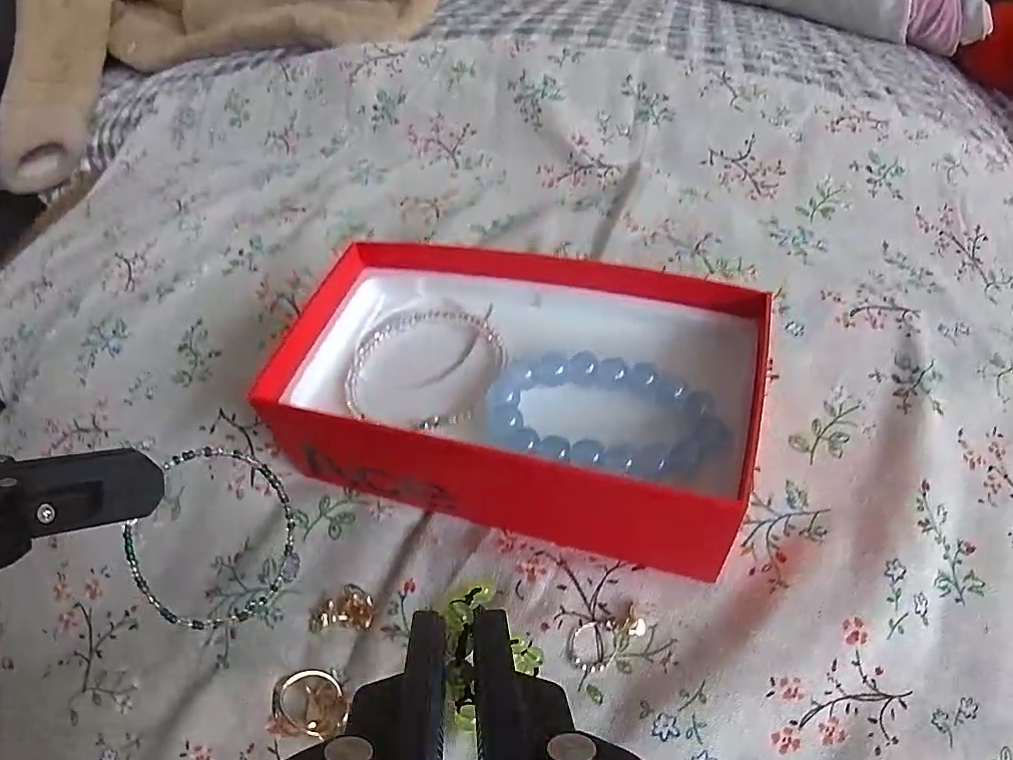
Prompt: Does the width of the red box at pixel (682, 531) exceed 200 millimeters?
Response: no

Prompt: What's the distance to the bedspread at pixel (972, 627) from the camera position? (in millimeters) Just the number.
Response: 171

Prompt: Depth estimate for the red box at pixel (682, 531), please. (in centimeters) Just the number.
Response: 18.2

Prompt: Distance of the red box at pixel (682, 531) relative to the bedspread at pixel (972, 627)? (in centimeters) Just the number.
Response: 13.5

